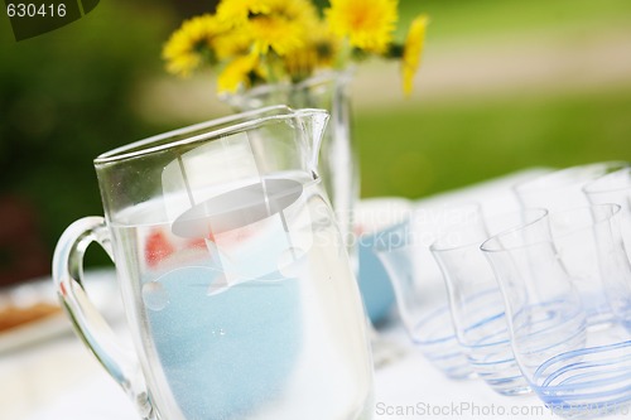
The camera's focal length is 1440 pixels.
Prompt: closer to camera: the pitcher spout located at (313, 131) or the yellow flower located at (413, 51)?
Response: The pitcher spout.

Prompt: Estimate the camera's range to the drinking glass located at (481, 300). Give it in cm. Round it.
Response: 80 centimeters.

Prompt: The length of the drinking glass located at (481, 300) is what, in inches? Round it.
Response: 4 inches.

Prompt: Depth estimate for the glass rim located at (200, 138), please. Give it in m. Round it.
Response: 0.72 meters.

